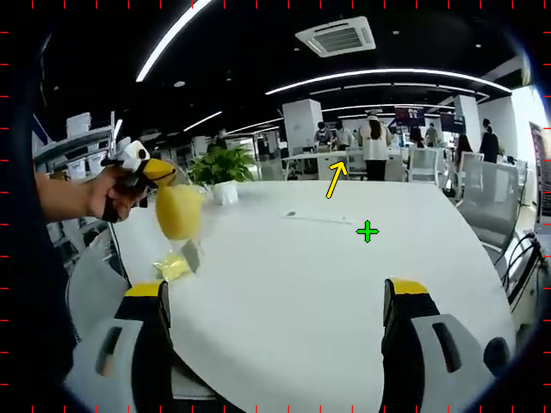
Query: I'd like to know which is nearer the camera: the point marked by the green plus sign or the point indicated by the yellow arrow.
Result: The point marked by the green plus sign.
